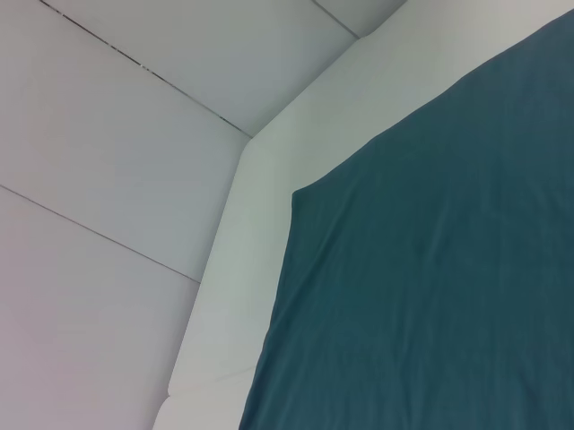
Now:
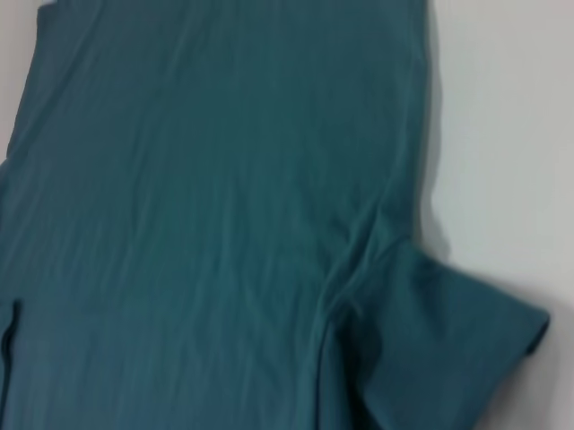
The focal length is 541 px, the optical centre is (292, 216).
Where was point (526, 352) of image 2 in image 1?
out of view
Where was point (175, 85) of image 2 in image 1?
[435, 274]
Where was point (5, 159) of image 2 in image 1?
[269, 328]
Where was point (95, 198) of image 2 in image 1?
[362, 380]
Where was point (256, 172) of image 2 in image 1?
[545, 378]
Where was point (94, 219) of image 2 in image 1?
[364, 403]
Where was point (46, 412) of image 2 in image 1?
out of view
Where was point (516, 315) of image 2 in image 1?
out of view
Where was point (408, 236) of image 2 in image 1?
out of view
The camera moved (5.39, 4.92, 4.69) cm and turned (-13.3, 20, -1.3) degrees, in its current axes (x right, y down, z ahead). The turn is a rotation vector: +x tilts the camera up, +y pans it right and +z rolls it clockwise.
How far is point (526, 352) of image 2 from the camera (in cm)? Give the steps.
Same point in image 1: out of view, so can't triangulate
Depth ≈ 23.0 cm
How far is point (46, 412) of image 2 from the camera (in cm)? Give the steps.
Same point in image 1: out of view, so can't triangulate
Depth ≈ 41.3 cm
